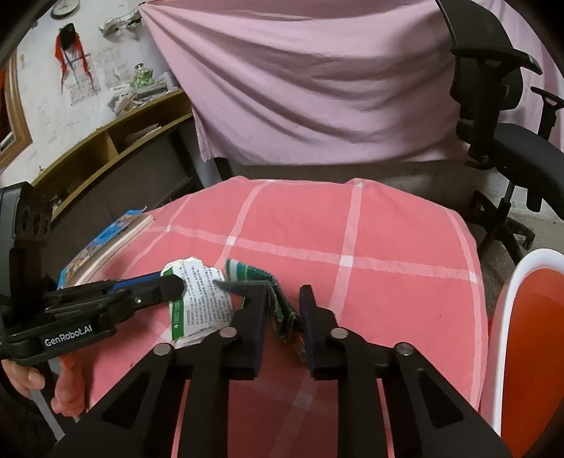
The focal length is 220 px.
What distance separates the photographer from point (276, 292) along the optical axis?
0.376 ft

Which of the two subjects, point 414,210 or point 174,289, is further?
point 414,210

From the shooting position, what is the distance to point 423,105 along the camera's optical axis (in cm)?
56.2

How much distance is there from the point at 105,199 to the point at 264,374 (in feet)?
3.849

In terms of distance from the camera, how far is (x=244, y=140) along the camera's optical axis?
89.2cm

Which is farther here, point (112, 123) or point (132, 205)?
point (132, 205)

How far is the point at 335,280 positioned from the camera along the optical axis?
0.145 metres

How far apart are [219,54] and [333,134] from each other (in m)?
0.606

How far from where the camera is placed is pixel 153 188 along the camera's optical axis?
43.49 inches

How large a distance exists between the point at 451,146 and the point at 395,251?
0.830 m

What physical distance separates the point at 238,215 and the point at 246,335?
0.506 ft

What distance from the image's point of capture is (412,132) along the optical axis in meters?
0.653

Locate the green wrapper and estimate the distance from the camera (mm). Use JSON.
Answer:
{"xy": [282, 307], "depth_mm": 111}

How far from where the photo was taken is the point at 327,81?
64.0 cm

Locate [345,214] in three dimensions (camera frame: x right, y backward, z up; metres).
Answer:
(0.058, -0.184, 0.018)

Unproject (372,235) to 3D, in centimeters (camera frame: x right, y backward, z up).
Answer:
(7.4, -16.2, 0.0)

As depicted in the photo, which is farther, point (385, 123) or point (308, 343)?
point (385, 123)

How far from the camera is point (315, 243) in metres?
0.173

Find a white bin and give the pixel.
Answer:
(511,317)
